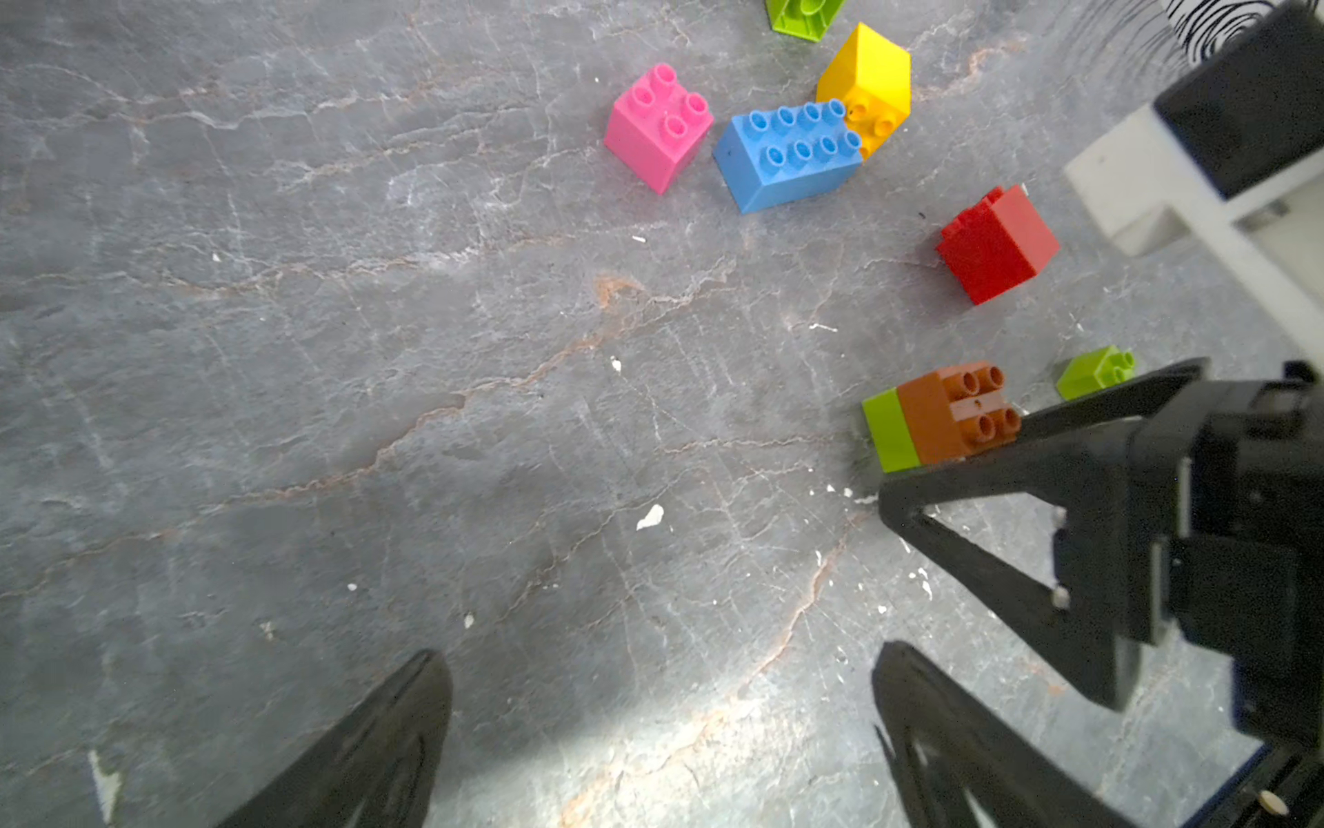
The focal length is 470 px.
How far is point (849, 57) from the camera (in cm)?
22.7
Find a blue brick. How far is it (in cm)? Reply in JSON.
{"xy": [788, 153], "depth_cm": 20.3}
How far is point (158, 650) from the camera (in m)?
0.115
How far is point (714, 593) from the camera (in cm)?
16.7
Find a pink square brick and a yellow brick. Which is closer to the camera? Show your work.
Pink square brick: at (659, 125), depth ≈ 18.3 cm
Yellow brick: at (866, 76), depth ≈ 21.7 cm
Comparison: 18.3 < 21.7
Closer to the camera: pink square brick
